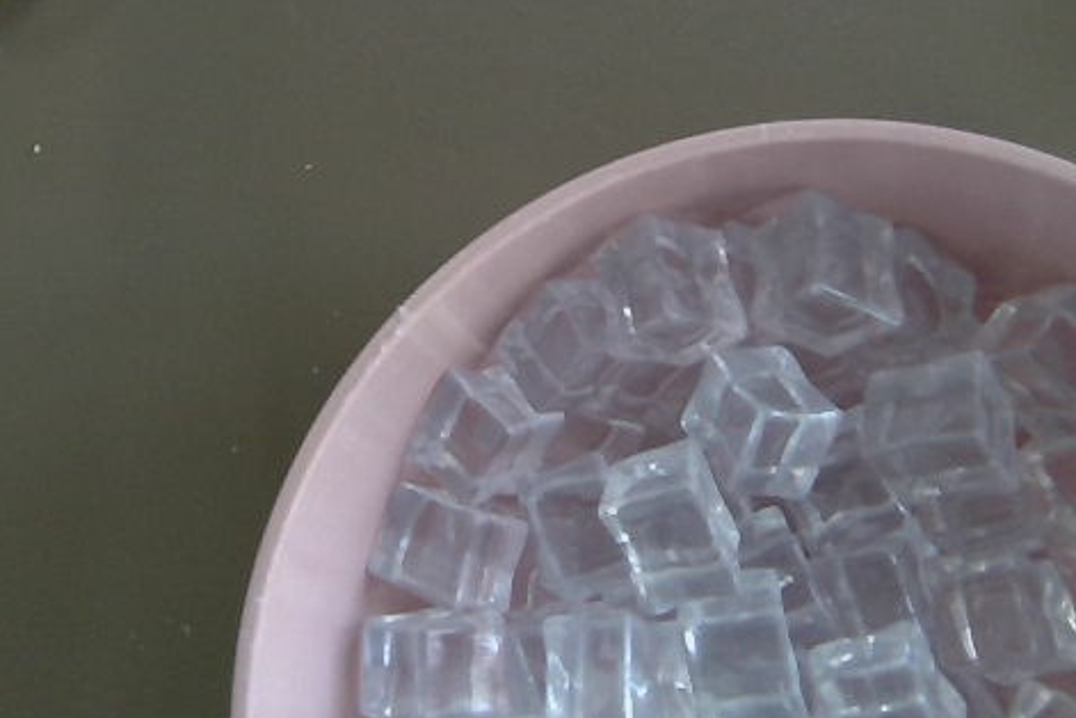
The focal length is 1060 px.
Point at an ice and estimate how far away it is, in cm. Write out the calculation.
Pixel: (453, 554)
Endpoints: (382, 530), (515, 573)
Size in the image = √((515 - 382)² + (573 - 530)²) = 140 px
Real size ≈ 2.9 cm
Distance from the camera = focal length · real size / size in the image = 1060 · 2.9 / 140 = 22.0 cm
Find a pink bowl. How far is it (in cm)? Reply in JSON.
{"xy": [1031, 218], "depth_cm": 18.5}
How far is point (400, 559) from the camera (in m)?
0.219
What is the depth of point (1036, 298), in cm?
19.7
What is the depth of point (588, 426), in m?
0.214
